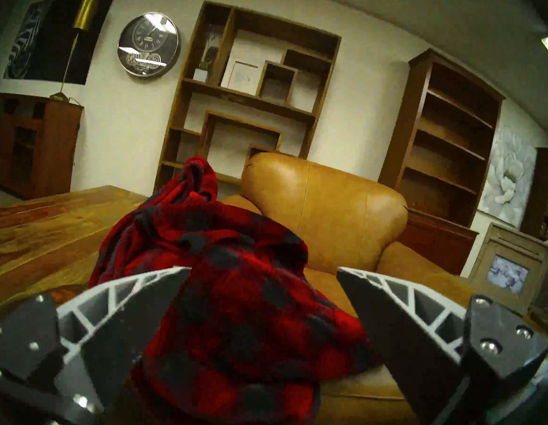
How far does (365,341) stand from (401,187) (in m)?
1.942

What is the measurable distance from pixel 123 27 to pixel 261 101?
1.588m

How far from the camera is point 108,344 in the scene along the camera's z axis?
5.9cm

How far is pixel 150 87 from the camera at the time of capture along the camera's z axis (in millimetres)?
1866

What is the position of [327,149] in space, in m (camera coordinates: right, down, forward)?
(0.472, -0.546, 2.006)

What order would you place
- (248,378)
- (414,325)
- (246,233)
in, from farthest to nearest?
1. (246,233)
2. (248,378)
3. (414,325)

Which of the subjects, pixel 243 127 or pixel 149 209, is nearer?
pixel 149 209

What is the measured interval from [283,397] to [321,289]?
41.7 cm

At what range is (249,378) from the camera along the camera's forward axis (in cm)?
35.2

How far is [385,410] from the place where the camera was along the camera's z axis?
1.340ft

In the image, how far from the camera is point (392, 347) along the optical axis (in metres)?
0.074

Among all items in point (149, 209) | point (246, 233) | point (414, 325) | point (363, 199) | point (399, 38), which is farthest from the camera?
point (399, 38)

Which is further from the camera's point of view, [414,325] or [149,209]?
[149,209]

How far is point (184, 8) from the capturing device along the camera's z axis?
67.28 inches

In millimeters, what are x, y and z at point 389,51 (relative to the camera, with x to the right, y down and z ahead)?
(1054, -1440, 1863)

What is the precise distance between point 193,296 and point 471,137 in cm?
278.7

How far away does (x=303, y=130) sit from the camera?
1.997 m

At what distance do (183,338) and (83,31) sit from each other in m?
2.828

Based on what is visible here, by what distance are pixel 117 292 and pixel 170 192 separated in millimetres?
504

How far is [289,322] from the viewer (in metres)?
0.381

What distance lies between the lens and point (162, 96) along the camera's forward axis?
6.199 ft

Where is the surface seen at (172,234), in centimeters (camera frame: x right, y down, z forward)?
(-18.5, 4.0, 40.7)

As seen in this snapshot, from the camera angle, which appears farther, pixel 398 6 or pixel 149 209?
pixel 398 6
